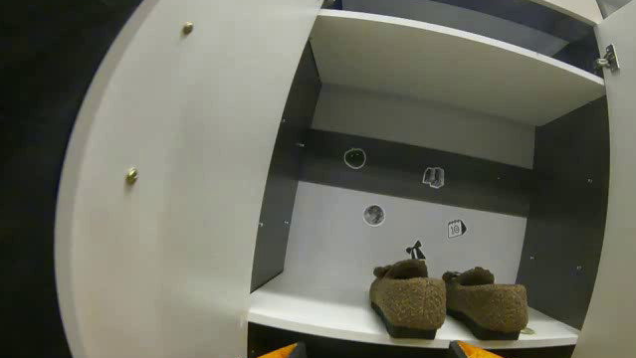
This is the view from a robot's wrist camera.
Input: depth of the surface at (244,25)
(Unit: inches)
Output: That's 9.3in.
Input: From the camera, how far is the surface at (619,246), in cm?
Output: I'd estimate 25.1cm.
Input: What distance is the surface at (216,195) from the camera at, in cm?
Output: Maybe 25.9cm.
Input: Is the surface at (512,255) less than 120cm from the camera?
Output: yes
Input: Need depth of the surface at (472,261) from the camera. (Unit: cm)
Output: Around 55.1cm.
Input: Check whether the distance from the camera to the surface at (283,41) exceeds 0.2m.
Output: yes
